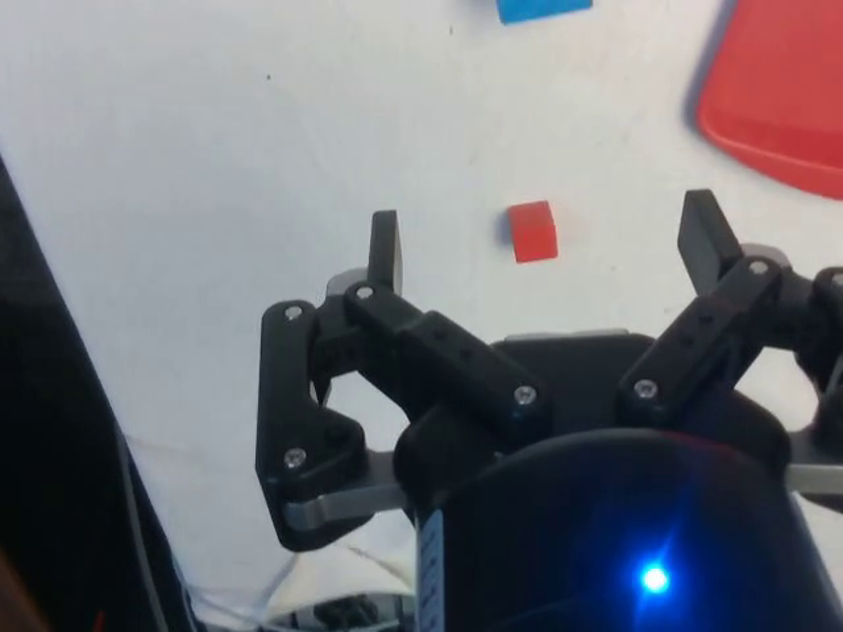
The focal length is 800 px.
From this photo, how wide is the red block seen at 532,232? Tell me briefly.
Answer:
Something like 2.9 cm.
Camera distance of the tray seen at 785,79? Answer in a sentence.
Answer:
It's 49.6 cm away.
